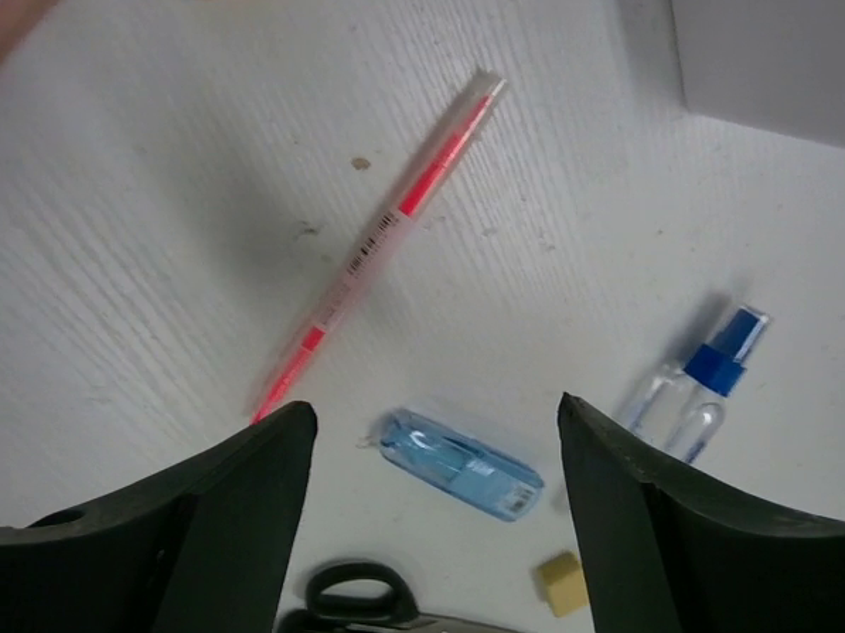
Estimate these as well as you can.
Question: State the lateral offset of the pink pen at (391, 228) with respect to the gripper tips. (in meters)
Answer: left: 0.016m

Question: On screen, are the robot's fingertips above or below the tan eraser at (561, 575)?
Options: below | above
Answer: above

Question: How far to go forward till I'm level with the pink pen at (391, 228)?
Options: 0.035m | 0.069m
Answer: 0.069m

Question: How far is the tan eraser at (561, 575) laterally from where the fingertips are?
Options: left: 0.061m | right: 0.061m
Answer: right: 0.061m

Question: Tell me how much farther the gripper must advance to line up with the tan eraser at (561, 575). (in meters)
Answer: 0.012m

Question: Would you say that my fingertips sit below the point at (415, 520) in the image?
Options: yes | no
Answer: no

